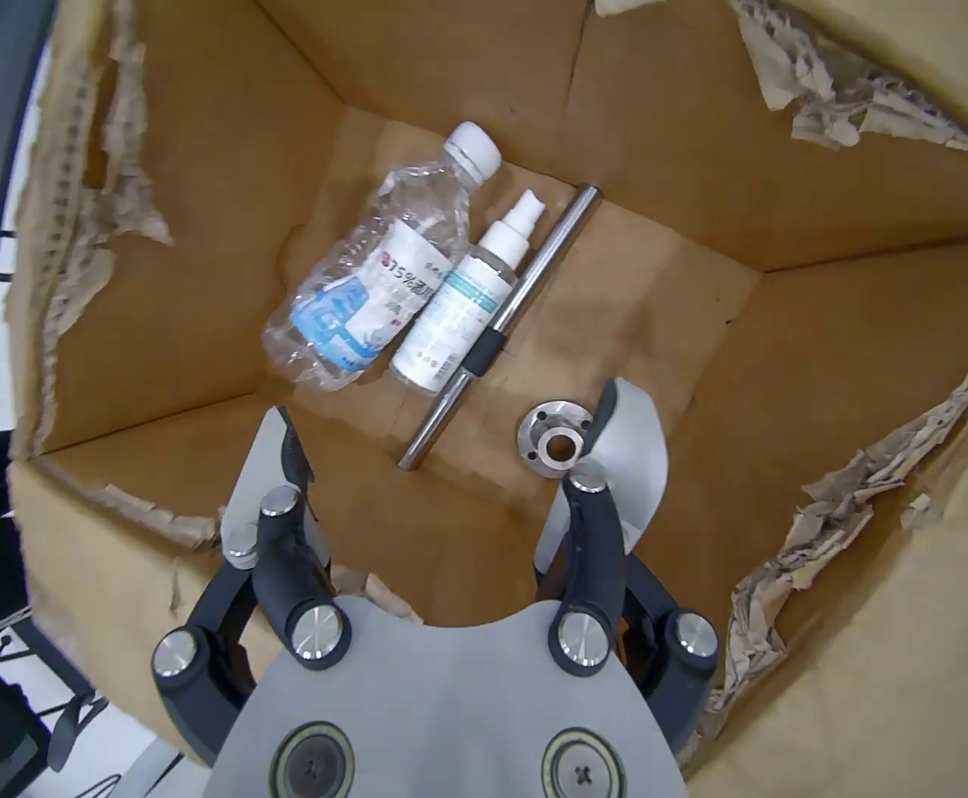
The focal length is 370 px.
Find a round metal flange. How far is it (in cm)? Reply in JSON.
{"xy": [553, 428], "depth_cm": 26.0}
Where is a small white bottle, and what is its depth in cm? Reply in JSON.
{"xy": [475, 289], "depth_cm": 22.7}
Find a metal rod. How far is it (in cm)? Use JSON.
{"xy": [553, 250], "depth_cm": 23.6}
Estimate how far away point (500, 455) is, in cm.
28.2
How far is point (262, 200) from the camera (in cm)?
22.6
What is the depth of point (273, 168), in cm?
22.3
